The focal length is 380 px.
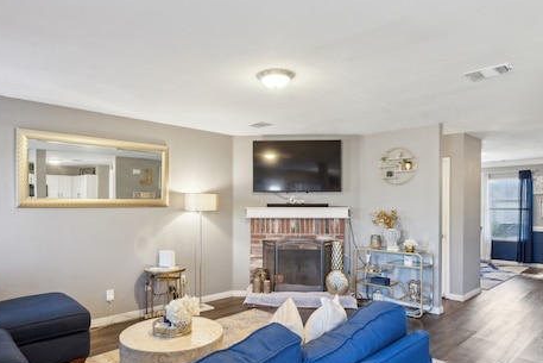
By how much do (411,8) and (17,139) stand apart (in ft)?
11.5

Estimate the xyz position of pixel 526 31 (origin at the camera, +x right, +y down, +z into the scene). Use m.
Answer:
(1.49, -0.87, 2.36)

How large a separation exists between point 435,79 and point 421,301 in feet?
8.86

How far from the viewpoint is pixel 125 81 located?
311cm

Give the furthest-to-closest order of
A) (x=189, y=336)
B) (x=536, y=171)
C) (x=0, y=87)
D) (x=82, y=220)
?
(x=536, y=171), (x=82, y=220), (x=0, y=87), (x=189, y=336)

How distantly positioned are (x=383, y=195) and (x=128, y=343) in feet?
12.8

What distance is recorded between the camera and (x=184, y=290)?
4.76 m

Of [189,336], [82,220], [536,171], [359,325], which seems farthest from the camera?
[536,171]

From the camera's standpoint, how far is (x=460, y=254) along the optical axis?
534 centimetres

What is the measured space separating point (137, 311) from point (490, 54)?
4196mm

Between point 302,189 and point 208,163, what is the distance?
1.38 metres

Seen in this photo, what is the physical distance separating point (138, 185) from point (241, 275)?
2005mm

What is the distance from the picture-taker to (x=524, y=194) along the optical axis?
8.76 metres

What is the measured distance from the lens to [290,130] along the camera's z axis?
516cm

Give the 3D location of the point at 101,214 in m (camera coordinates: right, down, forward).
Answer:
(-1.90, 0.37, 4.07)

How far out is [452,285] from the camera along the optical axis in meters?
5.41

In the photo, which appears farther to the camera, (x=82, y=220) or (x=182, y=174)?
(x=182, y=174)

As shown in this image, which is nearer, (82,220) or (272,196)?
(82,220)

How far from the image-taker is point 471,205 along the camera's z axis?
18.5 ft

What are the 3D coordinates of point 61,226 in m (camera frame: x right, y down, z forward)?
(-2.19, 0.47, 3.76)

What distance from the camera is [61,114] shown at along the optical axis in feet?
12.5

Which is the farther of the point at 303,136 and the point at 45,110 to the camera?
the point at 303,136

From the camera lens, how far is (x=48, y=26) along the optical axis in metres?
2.17
